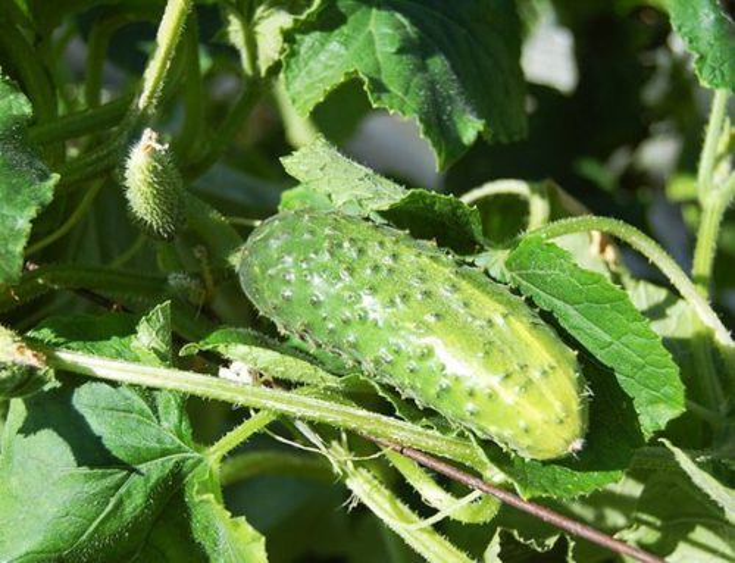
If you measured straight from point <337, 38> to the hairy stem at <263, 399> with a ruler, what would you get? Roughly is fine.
Looks like 13 centimeters.
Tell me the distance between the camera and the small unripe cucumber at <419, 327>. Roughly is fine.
The camera is 51 centimeters from the small unripe cucumber at <419, 327>.
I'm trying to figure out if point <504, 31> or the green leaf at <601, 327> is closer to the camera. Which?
It looks like the green leaf at <601, 327> is nearer.
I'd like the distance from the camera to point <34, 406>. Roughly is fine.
It's roughly 54 centimeters from the lens.
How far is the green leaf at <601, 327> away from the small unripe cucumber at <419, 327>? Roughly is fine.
My estimate is 5 centimeters.
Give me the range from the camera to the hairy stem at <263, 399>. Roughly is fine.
Approximately 53 centimeters.
